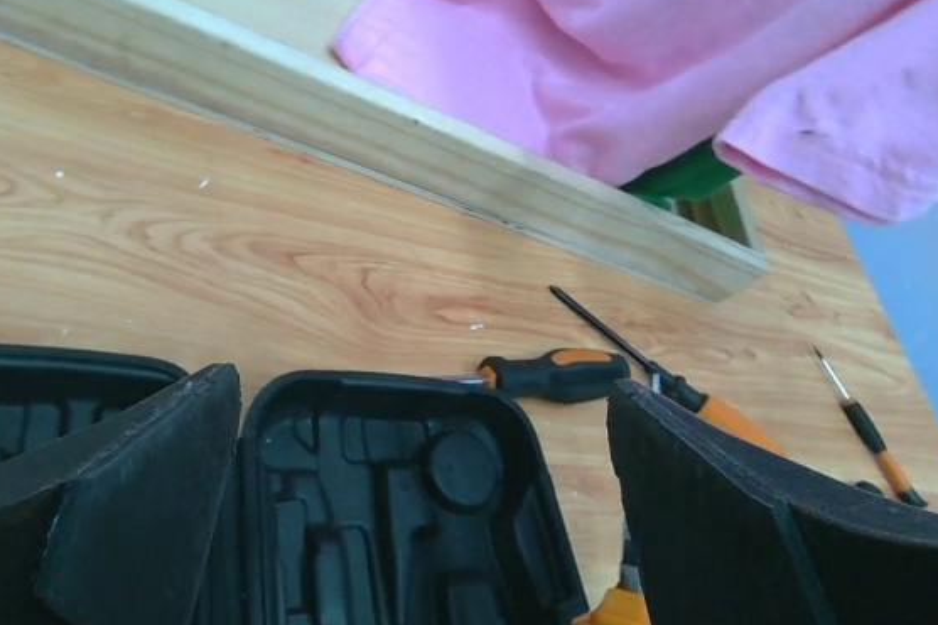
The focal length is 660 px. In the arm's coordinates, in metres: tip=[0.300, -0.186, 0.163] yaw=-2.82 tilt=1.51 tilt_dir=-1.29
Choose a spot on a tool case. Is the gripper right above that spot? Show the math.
Tool case: pixel (390, 565)
Spot straight below the gripper: (259, 527)
Error right in the picture ≈ 0.061 m
Error up in the picture ≈ 0.001 m
Picture right, in the arm's axes = (cos(yaw), sin(yaw)) = (cos(-2.82), sin(-2.82)) = (-0.949, -0.316)
Picture up, in the arm's axes = (-sin(yaw), cos(yaw)) = (0.316, -0.949)
Move = error right × picture right + error up × picture up = 0.061 × (-0.949, -0.316) + 0.001 × (0.316, -0.949) = (-0.058, -0.020) m
Goal = tip + move = (0.300, -0.186) + (-0.058, -0.020) = (0.242, -0.206) m
Distance to move = √((-0.058)² + (-0.020)²) = 0.061 m
Lined up (within 0.02 m)? 0.061 ≥ 0.02, so no
